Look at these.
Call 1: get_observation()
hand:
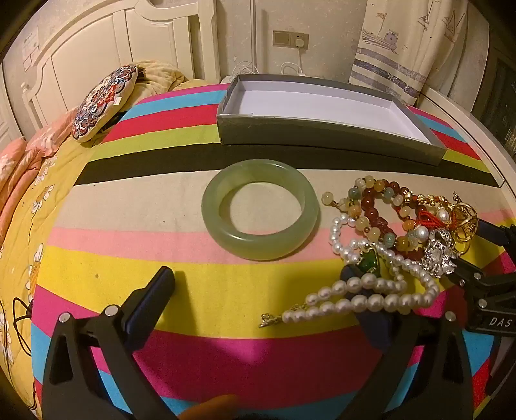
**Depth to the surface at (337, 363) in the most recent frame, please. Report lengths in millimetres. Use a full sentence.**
As far as I can tell, the surface at (337, 363) in the most recent frame is 82 millimeters from the camera.

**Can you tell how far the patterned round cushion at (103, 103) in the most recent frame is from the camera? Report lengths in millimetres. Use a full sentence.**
The camera is separated from the patterned round cushion at (103, 103) in the most recent frame by 451 millimeters.

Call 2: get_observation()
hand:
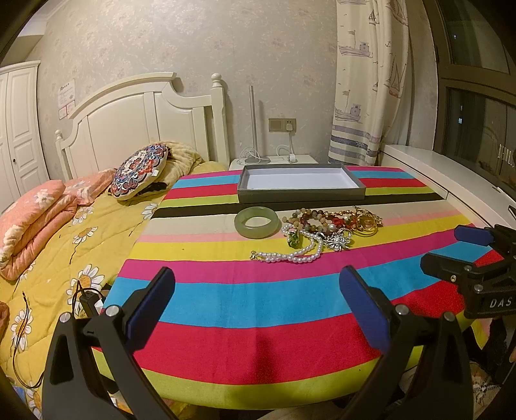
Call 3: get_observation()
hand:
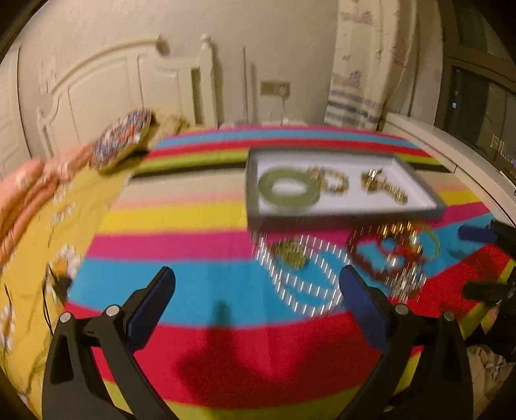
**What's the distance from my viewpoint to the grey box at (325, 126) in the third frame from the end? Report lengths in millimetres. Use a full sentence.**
The grey box at (325, 126) in the third frame from the end appears at a camera distance of 169 millimeters.

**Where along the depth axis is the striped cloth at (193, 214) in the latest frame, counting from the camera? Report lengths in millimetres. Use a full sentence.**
The photo places the striped cloth at (193, 214) in the latest frame at a depth of 245 millimeters.

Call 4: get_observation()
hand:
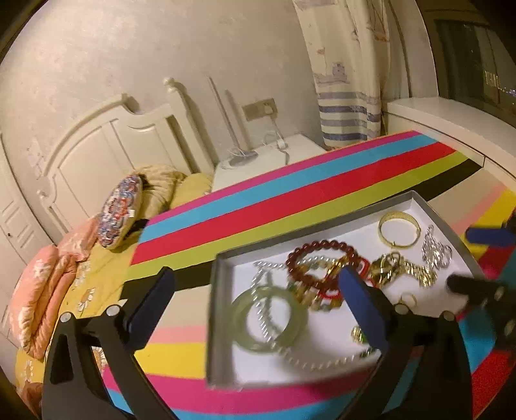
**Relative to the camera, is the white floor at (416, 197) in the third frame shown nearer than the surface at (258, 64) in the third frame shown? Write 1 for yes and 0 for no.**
1

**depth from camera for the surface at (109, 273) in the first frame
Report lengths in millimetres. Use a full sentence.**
The photo places the surface at (109, 273) in the first frame at a depth of 113 millimeters.

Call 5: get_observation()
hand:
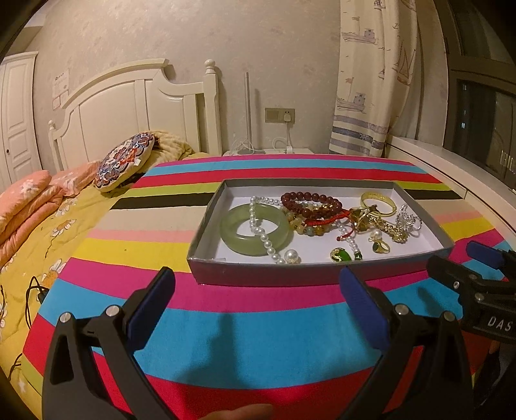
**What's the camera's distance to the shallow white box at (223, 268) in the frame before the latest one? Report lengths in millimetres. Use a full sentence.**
The shallow white box at (223, 268) in the frame before the latest one has a depth from the camera of 253 millimeters.

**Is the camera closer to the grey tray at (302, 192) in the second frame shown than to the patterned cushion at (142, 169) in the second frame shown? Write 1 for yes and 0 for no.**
1

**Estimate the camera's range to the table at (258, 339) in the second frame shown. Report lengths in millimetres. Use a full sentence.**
The table at (258, 339) in the second frame shown appears at a camera distance of 184 millimeters.

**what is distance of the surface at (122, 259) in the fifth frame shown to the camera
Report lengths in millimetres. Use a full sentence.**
In camera coordinates, the surface at (122, 259) in the fifth frame shown has a depth of 198 millimeters.

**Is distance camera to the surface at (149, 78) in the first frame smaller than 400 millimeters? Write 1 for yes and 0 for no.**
0

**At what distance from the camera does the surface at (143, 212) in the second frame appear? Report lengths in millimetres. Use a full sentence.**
Relative to the camera, the surface at (143, 212) in the second frame sits at a depth of 771 millimeters.

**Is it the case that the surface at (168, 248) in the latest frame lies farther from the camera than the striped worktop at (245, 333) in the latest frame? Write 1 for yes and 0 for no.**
1

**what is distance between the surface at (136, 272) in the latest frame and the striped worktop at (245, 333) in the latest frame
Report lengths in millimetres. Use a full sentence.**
The estimated distance from the striped worktop at (245, 333) in the latest frame to the surface at (136, 272) in the latest frame is 137 millimeters.

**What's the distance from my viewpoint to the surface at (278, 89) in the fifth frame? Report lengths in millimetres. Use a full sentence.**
In camera coordinates, the surface at (278, 89) in the fifth frame has a depth of 988 millimeters.

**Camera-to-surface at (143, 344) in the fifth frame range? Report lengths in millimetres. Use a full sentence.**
Relative to the camera, the surface at (143, 344) in the fifth frame sits at a depth of 62 millimeters.

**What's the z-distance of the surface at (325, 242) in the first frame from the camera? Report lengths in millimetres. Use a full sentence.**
The surface at (325, 242) in the first frame lies at roughly 129 millimeters from the camera.

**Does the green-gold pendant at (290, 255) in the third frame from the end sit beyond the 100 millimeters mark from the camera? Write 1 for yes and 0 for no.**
1

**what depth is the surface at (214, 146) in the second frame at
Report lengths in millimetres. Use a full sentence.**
The depth of the surface at (214, 146) in the second frame is 1207 millimeters.

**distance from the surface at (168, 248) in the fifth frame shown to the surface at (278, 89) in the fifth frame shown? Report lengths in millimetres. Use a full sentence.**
The direct distance between the surface at (168, 248) in the fifth frame shown and the surface at (278, 89) in the fifth frame shown works out to 1101 millimeters.

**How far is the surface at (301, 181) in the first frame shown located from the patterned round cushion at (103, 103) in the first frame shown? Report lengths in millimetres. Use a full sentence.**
The straight-line distance between the surface at (301, 181) in the first frame shown and the patterned round cushion at (103, 103) in the first frame shown is 732 millimeters.

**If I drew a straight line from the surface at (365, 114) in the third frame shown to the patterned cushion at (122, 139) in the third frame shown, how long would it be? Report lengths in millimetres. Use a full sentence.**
A string stretched from the surface at (365, 114) in the third frame shown to the patterned cushion at (122, 139) in the third frame shown would measure 1103 millimeters.

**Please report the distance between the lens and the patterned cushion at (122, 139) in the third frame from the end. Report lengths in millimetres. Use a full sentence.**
The z-distance from the camera to the patterned cushion at (122, 139) in the third frame from the end is 662 millimeters.

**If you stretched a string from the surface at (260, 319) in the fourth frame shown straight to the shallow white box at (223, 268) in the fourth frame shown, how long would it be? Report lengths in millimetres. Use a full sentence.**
The 3D distance between the surface at (260, 319) in the fourth frame shown and the shallow white box at (223, 268) in the fourth frame shown comes to 91 millimeters.

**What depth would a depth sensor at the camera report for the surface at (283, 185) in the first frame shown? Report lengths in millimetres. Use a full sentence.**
The distance from the camera to the surface at (283, 185) in the first frame shown is 157 millimeters.

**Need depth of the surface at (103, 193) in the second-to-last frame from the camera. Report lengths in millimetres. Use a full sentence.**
From the lens, the surface at (103, 193) in the second-to-last frame is about 1062 millimeters away.

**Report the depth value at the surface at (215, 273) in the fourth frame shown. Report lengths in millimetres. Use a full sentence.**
As far as I can tell, the surface at (215, 273) in the fourth frame shown is 235 millimeters from the camera.

